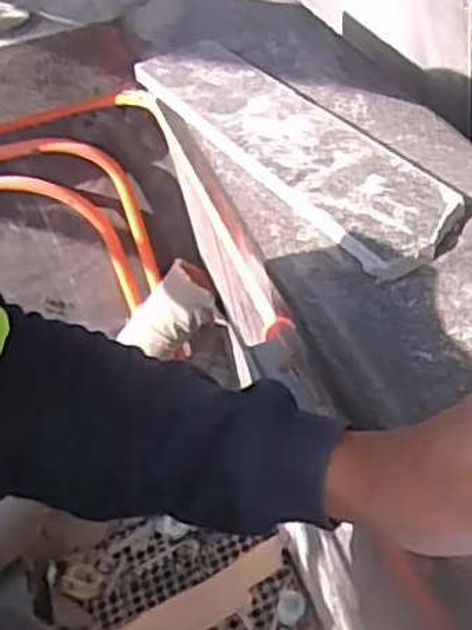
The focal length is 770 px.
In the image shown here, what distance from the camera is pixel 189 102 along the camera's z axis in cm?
74.4

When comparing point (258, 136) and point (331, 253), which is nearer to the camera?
point (331, 253)

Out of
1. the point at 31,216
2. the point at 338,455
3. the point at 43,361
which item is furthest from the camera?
the point at 31,216

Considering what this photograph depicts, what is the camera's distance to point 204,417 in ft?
1.28

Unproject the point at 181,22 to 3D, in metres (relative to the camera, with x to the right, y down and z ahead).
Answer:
(-0.071, -0.380, 0.984)

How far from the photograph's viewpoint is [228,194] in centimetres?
65.3

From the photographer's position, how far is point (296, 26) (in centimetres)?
87.9

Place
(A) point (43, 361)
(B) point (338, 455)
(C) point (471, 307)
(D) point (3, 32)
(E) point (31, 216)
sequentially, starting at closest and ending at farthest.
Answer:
(B) point (338, 455) → (A) point (43, 361) → (C) point (471, 307) → (D) point (3, 32) → (E) point (31, 216)

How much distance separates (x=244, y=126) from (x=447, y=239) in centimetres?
23.4

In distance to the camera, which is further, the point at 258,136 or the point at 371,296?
the point at 258,136

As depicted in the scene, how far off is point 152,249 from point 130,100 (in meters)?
0.28

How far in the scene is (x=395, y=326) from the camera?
0.50 meters

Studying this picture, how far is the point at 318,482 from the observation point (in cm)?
37.4

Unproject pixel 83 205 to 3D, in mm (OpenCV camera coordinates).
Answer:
(-232, -170, 1205)

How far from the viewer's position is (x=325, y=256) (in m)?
0.57

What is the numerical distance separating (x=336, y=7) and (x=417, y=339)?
3.443ft

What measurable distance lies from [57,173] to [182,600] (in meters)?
0.89

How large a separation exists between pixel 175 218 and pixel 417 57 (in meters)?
0.48

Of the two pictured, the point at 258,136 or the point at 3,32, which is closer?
the point at 258,136

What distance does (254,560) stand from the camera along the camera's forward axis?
1598 mm

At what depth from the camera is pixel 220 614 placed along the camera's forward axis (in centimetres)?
155.2

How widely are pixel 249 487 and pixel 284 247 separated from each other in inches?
9.35

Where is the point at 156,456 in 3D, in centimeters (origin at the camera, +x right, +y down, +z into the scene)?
(-3.9, 7.0, 40.2)
